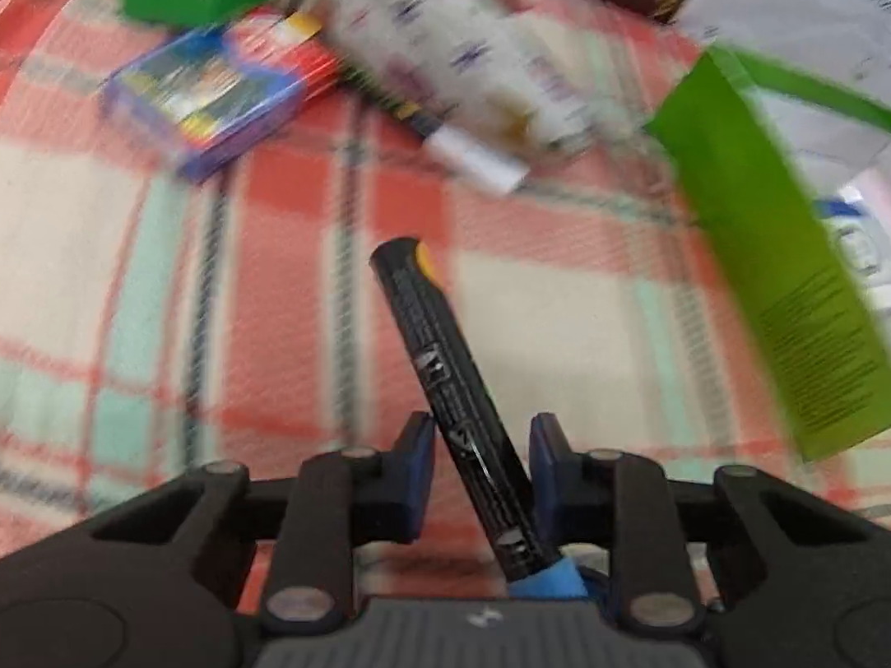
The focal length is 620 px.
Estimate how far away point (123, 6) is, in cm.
22.6
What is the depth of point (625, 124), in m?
0.33
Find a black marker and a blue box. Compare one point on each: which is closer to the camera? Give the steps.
Black marker: pixel (443, 354), depth ≈ 14.8 cm
Blue box: pixel (208, 100), depth ≈ 21.0 cm
Compare the depths: 14.8 < 21.0
Closer to the camera: black marker
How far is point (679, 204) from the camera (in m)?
0.31
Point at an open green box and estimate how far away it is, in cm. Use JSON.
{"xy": [809, 265], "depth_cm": 25.1}
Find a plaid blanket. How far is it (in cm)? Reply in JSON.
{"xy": [84, 289], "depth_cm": 17.0}
